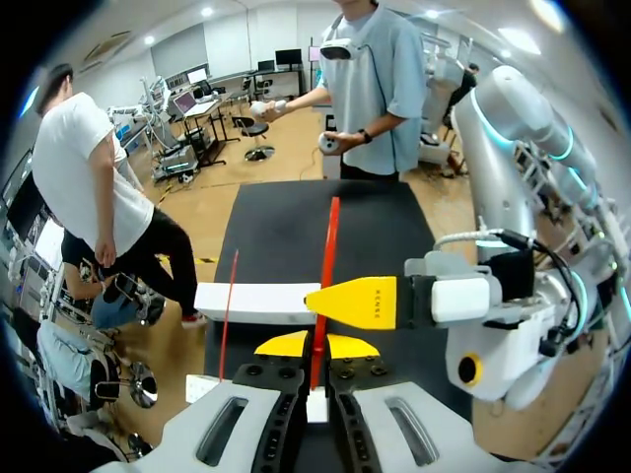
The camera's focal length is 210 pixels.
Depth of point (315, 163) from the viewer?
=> 218.0 cm
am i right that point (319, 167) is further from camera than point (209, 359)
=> yes
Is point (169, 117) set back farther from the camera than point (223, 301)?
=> yes
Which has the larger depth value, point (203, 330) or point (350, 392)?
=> point (203, 330)
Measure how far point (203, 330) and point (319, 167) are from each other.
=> 187.8 cm
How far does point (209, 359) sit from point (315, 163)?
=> 213.4 cm
